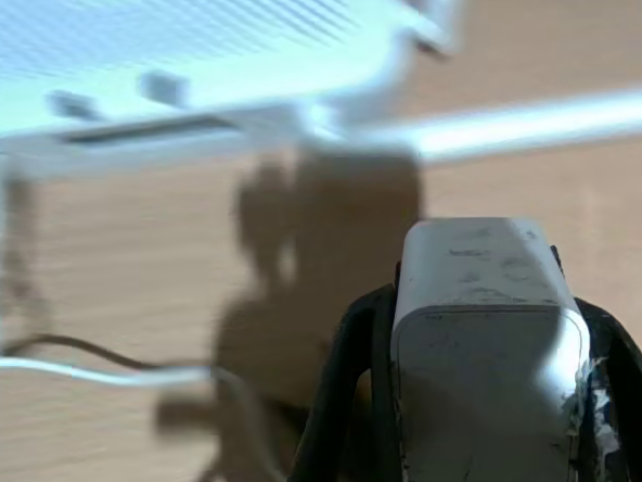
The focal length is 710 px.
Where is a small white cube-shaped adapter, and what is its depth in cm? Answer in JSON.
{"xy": [488, 341], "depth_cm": 10.1}
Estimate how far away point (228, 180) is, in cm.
25.9
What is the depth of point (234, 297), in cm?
25.0
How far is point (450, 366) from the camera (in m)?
0.103
